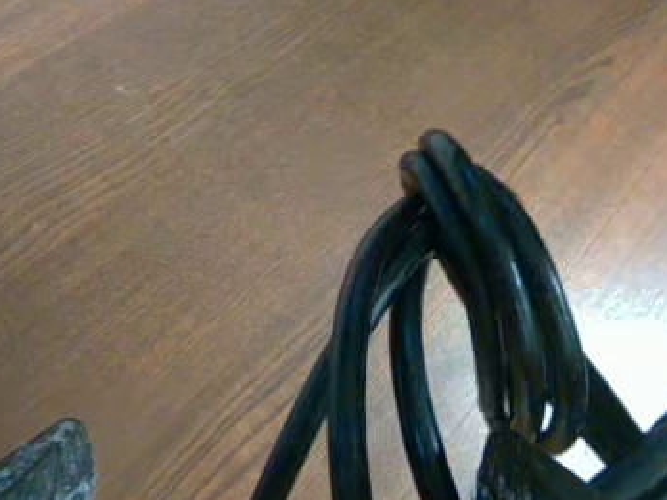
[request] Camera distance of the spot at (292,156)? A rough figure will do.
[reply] 41 cm
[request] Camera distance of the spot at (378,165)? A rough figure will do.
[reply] 43 cm
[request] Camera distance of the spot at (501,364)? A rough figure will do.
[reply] 13 cm
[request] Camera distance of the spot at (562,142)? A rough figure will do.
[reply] 48 cm
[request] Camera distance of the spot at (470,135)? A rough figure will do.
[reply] 46 cm
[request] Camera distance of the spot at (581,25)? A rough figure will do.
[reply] 55 cm
